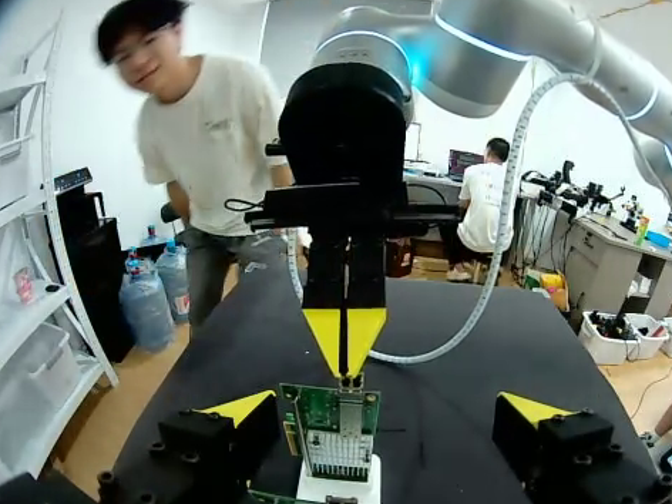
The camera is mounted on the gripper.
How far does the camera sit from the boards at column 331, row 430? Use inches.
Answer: 7.3
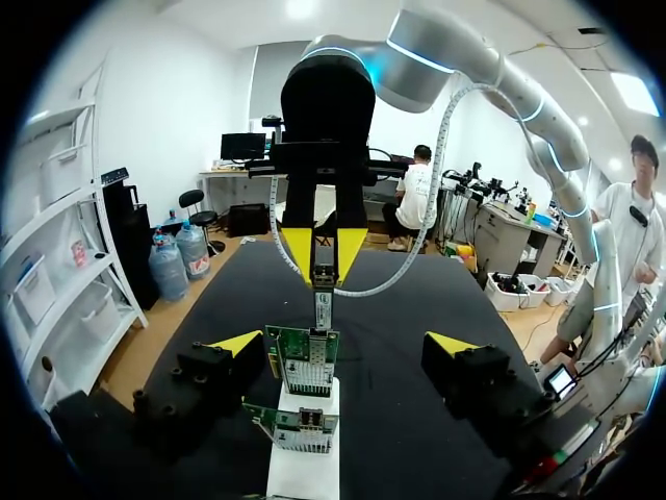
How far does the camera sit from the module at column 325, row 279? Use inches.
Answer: 5.5
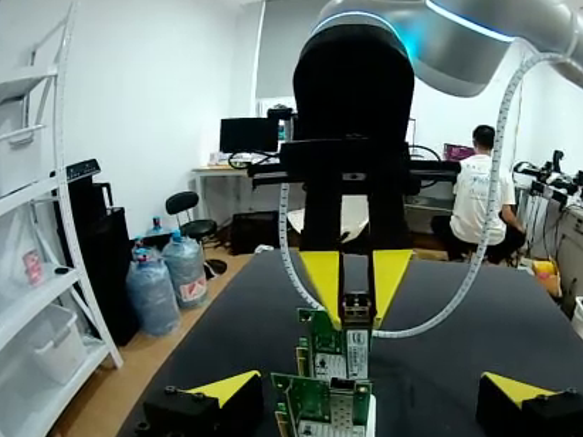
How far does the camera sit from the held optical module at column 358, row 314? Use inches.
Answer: 6.3
